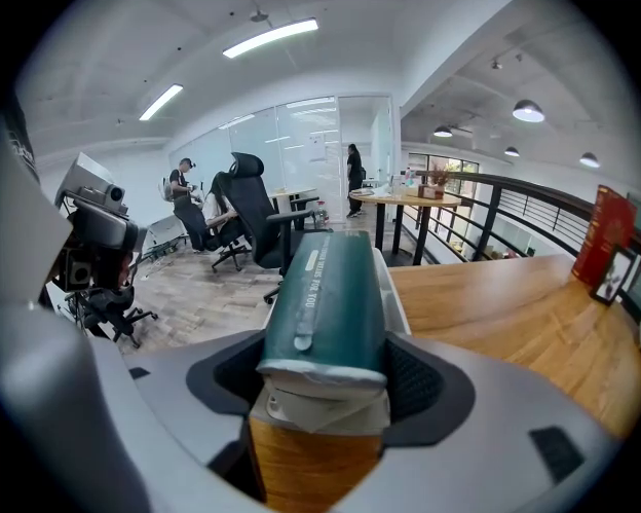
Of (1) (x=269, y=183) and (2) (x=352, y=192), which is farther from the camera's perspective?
(1) (x=269, y=183)

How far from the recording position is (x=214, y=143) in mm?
2558

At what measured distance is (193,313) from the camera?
4.004ft

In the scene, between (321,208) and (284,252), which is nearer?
(284,252)

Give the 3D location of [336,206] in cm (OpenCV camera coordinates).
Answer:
(31.3, -99.9, 298.1)

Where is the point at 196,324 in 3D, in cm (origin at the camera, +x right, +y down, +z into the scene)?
(-109.6, 59.7, 110.1)

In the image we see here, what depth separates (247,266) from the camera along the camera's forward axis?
1.891 metres

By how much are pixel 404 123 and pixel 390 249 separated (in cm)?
454.9

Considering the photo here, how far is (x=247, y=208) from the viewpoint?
35.89 inches

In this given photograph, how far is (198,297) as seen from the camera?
1.415m

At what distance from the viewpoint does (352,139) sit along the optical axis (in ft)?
8.919

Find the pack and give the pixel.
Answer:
(327, 296)

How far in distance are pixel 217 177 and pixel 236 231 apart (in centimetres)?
112.9

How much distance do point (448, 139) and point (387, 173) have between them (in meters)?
3.576

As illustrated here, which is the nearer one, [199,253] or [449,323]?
[449,323]

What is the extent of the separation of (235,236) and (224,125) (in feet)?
8.904

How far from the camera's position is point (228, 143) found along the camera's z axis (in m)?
2.549

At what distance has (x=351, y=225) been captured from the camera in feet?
9.537
